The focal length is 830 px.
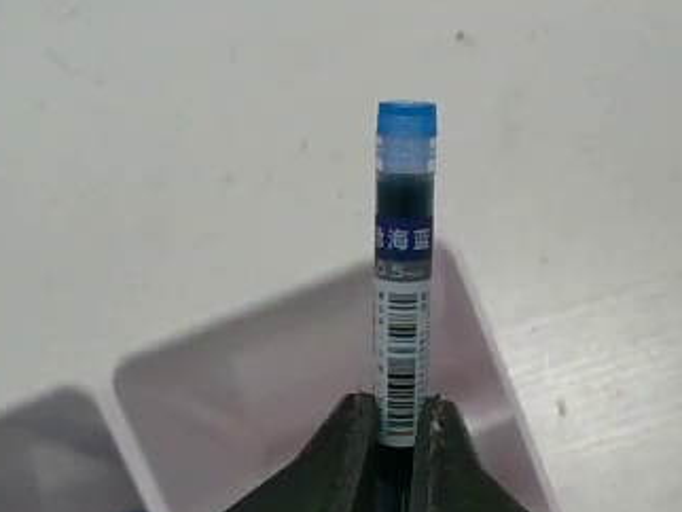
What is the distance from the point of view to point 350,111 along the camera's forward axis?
388 mm

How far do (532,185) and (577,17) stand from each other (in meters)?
0.087

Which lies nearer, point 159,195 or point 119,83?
point 159,195

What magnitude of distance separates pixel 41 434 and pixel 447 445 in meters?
0.151

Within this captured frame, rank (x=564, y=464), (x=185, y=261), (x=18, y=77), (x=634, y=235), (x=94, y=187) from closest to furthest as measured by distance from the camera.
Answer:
(x=564, y=464) → (x=634, y=235) → (x=185, y=261) → (x=94, y=187) → (x=18, y=77)

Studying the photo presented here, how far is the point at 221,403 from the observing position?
25.2 cm

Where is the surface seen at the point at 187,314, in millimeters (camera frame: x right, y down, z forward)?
(-65, 26, 367)

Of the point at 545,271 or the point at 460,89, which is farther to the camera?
the point at 460,89

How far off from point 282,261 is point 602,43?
0.572 ft

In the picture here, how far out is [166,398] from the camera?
234mm

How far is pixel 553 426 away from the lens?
0.317m

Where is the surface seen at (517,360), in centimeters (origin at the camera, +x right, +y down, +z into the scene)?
(7.2, 4.2, 33.0)

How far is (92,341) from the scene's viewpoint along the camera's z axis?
371 millimetres

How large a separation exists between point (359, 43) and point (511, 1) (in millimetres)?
74

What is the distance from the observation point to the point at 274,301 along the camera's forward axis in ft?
0.706

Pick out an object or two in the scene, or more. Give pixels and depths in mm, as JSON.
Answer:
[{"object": "white bins", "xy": [225, 424], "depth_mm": 263}, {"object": "blue pen", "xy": [407, 263], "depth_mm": 129}]

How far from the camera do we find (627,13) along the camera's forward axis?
1.237 feet

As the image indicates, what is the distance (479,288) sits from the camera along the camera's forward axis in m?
0.345
